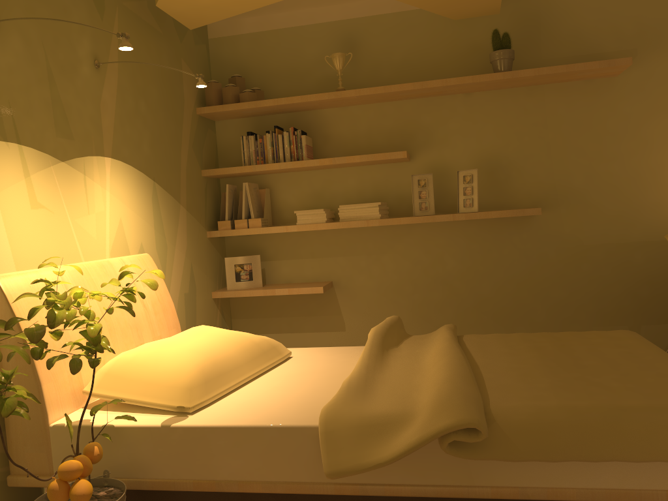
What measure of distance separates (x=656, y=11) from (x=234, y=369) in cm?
322

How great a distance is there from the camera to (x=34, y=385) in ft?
6.35

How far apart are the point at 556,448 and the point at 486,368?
53 cm

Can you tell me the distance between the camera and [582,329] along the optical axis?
365 cm

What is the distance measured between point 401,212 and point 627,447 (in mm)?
2444

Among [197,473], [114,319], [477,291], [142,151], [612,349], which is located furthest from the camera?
[477,291]

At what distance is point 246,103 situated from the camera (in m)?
3.67

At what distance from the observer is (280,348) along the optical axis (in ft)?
8.41

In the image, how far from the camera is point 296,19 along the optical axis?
12.7 ft

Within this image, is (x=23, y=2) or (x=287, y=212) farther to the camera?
(x=287, y=212)

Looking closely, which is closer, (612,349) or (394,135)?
(612,349)

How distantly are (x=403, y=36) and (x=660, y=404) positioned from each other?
9.36ft

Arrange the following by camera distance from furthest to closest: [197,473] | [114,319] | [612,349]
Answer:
1. [114,319]
2. [612,349]
3. [197,473]

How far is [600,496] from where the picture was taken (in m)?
1.59

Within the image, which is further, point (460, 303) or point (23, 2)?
point (460, 303)

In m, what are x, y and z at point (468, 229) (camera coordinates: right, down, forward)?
(0.87, -0.14, 3.75)

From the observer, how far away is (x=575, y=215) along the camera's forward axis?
3.61 meters

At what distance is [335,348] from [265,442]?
101 centimetres

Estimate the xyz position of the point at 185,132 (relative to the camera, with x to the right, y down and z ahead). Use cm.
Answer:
(-91, -73, 356)

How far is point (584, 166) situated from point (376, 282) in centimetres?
149

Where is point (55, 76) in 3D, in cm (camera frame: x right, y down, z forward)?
(-115, -72, 239)

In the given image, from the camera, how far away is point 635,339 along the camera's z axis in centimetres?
233

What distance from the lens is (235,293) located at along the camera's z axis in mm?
3771
